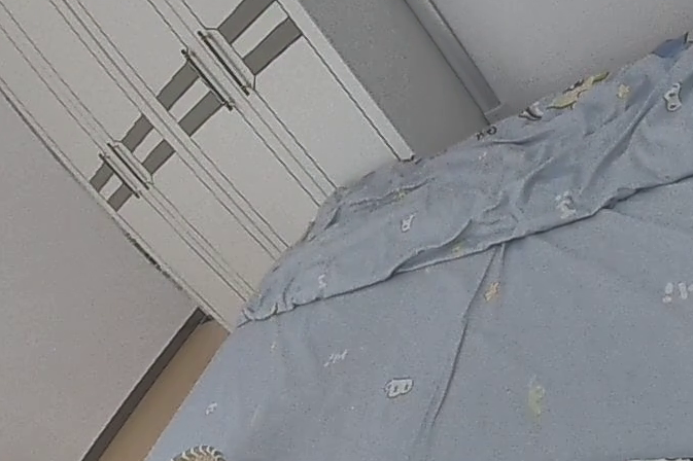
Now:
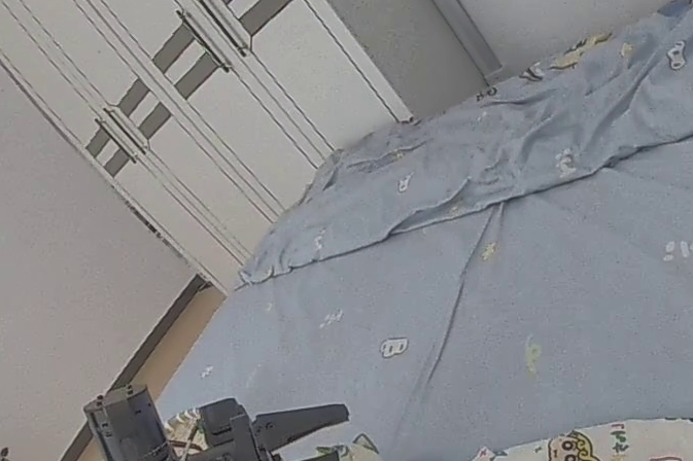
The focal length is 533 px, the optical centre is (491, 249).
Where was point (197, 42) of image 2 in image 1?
[201, 80]
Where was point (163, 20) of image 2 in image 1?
[167, 57]
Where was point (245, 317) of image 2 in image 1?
[249, 354]
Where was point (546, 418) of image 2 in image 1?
[549, 459]
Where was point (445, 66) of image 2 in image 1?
[446, 105]
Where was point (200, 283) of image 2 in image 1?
[201, 318]
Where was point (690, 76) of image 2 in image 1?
[686, 118]
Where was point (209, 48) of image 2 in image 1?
[213, 87]
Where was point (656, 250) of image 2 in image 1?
[655, 292]
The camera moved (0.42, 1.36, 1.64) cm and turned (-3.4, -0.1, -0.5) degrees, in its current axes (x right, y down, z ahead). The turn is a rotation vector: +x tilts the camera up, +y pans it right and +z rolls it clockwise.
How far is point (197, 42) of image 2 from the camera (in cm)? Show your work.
Match in image 1: (201, 80)
Lens distortion: too large to triangulate
Estimated depth ~ 147.1 cm
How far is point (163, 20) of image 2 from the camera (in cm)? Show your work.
Match in image 1: (167, 57)
Lens distortion: too large to triangulate
Estimated depth ~ 143.3 cm
